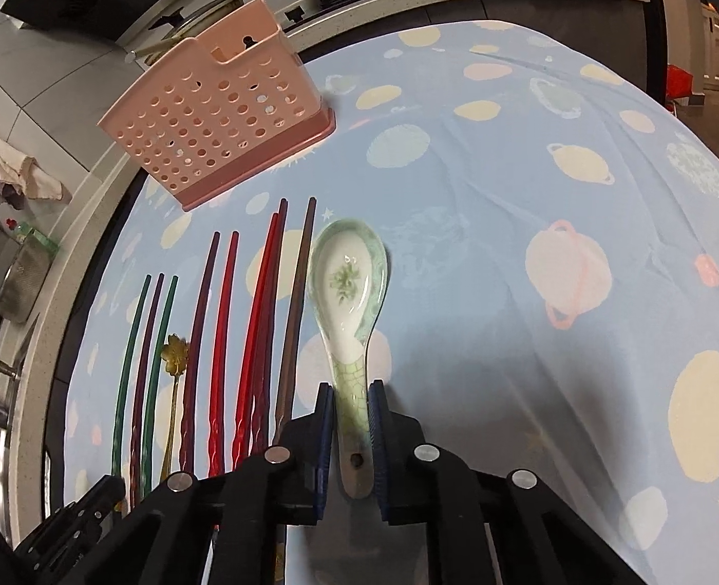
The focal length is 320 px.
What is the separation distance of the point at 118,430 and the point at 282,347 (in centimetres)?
17.6

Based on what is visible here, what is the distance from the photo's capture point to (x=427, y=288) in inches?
5.47

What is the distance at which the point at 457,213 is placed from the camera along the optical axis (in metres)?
0.153

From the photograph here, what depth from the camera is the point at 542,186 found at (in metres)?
0.141

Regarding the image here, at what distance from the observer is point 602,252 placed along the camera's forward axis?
0.112 metres

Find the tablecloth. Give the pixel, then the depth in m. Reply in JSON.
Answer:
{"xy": [529, 381], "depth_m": 0.102}

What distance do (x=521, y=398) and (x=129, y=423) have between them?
25.3cm

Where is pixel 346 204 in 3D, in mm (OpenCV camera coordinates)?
(-8, -54, 191)

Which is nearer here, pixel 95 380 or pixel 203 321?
pixel 203 321

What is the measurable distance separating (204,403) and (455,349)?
139mm

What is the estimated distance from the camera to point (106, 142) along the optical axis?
23.26 inches

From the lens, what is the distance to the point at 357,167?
209mm

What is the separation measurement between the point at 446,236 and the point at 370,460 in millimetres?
106

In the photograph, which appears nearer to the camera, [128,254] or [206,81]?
[206,81]

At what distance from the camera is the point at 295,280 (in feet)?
0.576

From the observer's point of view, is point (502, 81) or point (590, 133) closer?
point (590, 133)

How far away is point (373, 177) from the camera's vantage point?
0.640 feet

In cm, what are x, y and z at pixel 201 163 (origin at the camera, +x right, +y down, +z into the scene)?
(-14.6, -12.4, 25.5)
